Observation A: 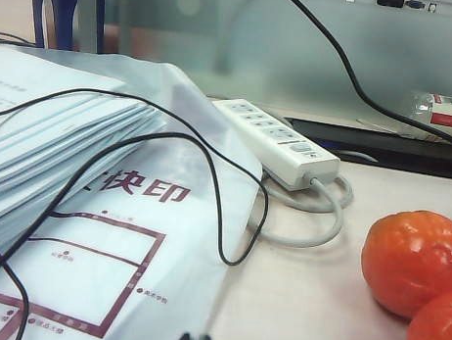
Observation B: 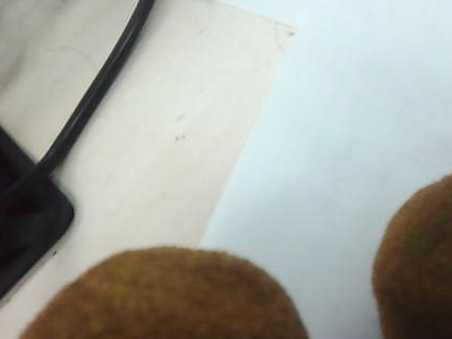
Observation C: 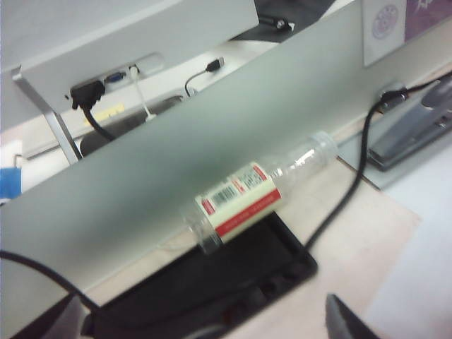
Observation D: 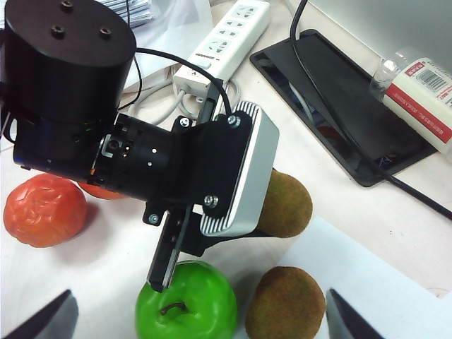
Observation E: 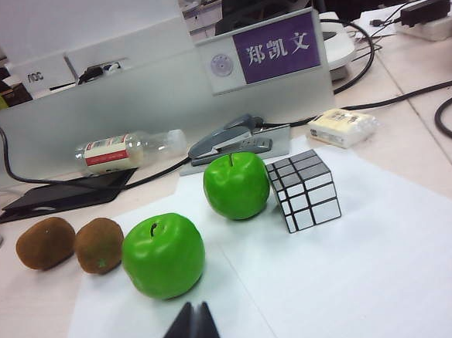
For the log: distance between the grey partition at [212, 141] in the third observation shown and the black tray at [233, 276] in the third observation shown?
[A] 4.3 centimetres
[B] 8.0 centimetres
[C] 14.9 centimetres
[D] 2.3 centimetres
C
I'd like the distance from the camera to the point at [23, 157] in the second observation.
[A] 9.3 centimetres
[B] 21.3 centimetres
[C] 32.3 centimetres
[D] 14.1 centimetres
B
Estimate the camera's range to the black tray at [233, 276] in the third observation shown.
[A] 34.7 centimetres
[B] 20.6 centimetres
A
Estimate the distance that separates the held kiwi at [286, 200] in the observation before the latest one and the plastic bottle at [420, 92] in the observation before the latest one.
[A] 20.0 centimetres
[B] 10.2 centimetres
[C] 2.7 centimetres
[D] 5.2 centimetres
A
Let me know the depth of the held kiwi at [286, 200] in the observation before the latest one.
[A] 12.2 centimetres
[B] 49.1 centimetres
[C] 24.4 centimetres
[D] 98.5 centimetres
C
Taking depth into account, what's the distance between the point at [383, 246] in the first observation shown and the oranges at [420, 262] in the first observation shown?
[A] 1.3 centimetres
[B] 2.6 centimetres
B
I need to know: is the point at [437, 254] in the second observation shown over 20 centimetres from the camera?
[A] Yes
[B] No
B
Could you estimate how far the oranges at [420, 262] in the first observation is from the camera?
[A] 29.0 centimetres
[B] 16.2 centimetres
A
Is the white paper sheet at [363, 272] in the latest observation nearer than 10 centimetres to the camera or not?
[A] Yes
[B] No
B
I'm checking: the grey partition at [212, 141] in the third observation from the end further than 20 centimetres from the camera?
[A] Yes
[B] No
A
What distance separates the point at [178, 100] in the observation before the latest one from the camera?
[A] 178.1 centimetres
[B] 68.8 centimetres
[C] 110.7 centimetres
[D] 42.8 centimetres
D
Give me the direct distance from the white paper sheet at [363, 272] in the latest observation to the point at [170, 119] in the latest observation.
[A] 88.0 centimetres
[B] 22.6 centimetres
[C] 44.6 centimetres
C
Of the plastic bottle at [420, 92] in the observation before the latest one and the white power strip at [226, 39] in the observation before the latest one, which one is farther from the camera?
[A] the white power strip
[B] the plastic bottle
A
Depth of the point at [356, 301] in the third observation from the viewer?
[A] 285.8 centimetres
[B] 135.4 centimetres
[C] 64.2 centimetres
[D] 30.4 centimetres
D
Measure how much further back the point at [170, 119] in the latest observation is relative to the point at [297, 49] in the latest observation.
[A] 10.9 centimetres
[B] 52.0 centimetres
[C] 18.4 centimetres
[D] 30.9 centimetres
A
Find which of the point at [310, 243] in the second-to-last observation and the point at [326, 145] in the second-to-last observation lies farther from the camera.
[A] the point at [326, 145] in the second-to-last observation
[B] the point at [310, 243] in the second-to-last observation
A
